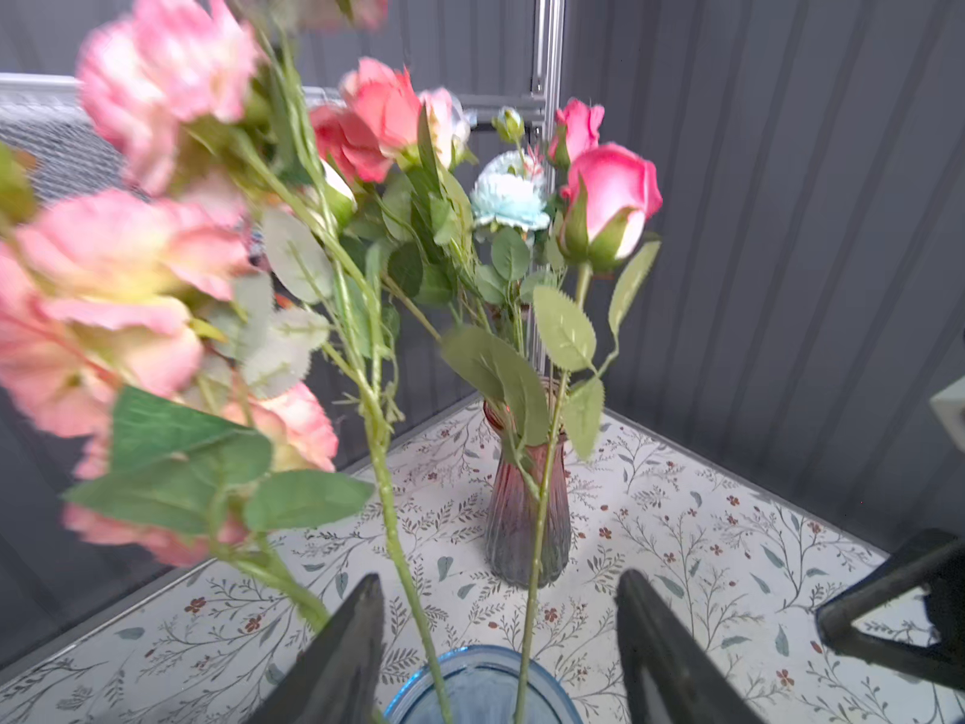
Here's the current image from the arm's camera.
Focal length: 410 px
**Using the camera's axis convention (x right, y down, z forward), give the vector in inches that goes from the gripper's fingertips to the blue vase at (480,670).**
(-0.3, 3.8, 4.5)

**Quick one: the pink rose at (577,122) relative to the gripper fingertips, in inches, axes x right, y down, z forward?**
(3.0, -10.5, 11.7)

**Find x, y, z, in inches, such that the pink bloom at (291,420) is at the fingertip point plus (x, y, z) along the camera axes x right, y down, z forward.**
(-3.1, -1.2, 2.4)

